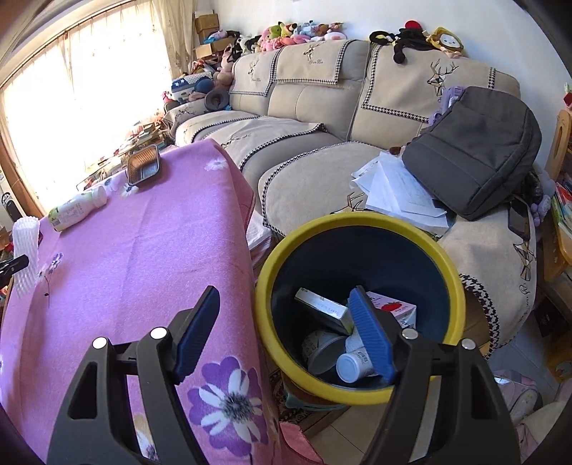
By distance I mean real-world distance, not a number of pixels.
Checking: how far is point <200, 314> from point <242, 371>?
Answer:
The straight-line distance between point <200, 314> and point <242, 371> is 2.9 inches.
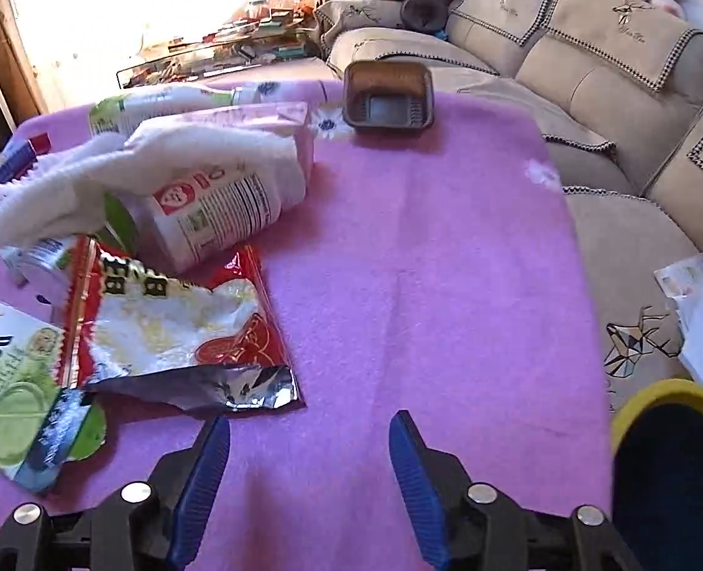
Checking: how far is point <593, 545> from point <524, 191>?
Answer:
The straight-line distance between point <593, 545> and point <524, 191> is 9.7 inches.
